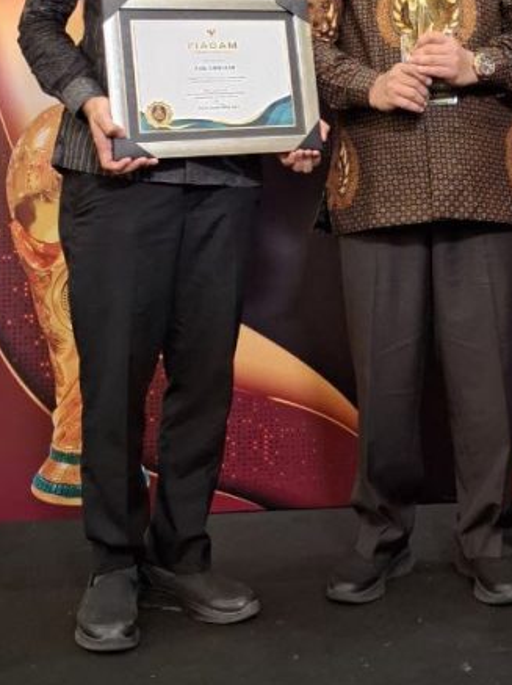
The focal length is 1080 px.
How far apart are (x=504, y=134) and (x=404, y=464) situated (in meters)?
0.72

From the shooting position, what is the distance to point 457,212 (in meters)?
2.11

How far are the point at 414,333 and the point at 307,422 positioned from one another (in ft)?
2.24

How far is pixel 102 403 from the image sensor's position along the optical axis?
215cm

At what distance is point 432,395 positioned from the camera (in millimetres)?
2823

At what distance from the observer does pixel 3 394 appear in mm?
2907

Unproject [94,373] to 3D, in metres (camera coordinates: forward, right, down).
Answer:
(2.15, -0.30, 0.05)

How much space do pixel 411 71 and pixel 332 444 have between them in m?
1.15

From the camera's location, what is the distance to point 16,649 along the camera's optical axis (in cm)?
218

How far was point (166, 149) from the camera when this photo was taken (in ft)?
6.50

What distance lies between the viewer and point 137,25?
6.45 feet

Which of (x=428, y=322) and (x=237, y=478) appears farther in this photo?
(x=237, y=478)

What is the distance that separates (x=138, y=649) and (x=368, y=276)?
811mm

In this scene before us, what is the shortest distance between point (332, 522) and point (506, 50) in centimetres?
129

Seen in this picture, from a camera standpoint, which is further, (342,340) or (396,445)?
(342,340)

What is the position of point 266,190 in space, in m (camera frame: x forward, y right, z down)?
(2.79, 0.03, -0.39)

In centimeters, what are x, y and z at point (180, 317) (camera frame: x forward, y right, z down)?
(217, -14, -5)

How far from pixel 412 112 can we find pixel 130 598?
1.07m

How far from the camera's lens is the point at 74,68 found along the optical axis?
2045mm

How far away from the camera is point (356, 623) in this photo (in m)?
2.19
